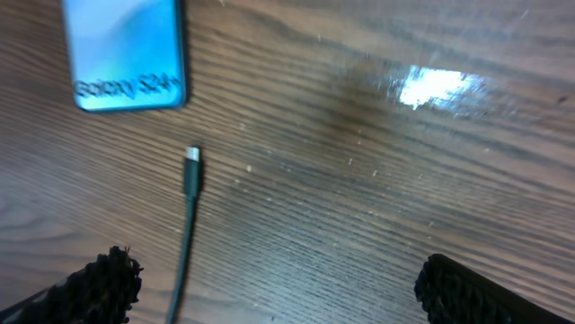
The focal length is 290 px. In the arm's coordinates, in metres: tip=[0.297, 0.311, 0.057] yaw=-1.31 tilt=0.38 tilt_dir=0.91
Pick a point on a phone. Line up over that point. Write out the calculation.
Phone: at (124, 32)
Spot straight below the gripper: (312, 212)
Error right in the picture: about -0.103 m
Error up in the picture: about 0.095 m
Picture right, in the arm's axes = (cos(yaw), sin(yaw)) = (cos(-1.31), sin(-1.31)) = (0.258, -0.966)
Picture up, in the arm's axes = (-sin(yaw), cos(yaw)) = (0.966, 0.258)
Move = error right * picture right + error up * picture up = -0.103 * (0.258, -0.966) + 0.095 * (0.966, 0.258) = (0.065, 0.124) m
Target = tip + move = (0.297, 0.311) + (0.065, 0.124) = (0.362, 0.435) m
Distance to move = sqrt(0.065^2 + 0.124^2) = 0.140 m
Lined up already (within 0.02 m)? 0.140 >= 0.02, so no
